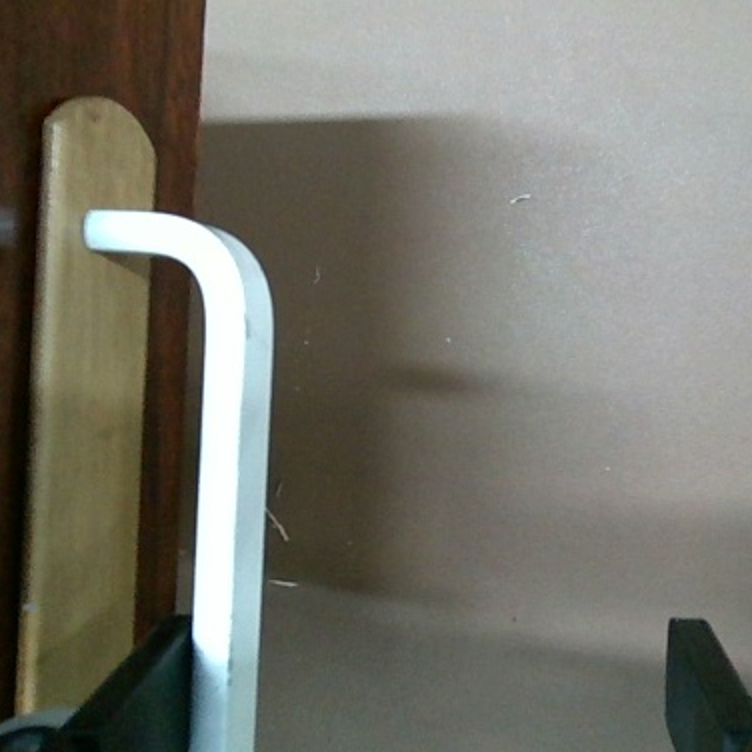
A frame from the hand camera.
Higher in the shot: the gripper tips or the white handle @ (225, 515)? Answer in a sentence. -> In the shot, the white handle @ (225, 515) appears higher than the gripper tips.
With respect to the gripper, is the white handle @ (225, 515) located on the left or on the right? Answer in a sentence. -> Aligning the TCP with the white handle @ (225, 515) requires a shift to the left.
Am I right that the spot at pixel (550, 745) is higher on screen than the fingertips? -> No.
